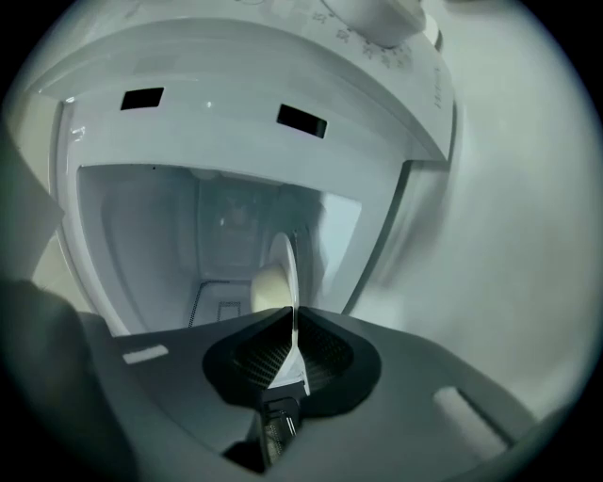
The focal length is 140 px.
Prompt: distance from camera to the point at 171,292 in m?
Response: The range from the camera to the point at 171,292 is 0.206 m.

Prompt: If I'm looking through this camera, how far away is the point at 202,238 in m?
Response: The camera sees the point at 202,238 at a depth of 0.301 m.

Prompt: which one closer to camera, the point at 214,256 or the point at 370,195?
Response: In this photo, of the point at 214,256 and the point at 370,195, the one closer to the camera is the point at 370,195.

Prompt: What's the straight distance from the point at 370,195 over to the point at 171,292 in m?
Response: As the crow flies, the point at 370,195 to the point at 171,292 is 0.340 m.

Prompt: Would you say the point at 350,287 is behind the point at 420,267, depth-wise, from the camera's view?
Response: Yes.

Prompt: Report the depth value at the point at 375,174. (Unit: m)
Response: The distance between the lens and the point at 375,174 is 0.081 m.

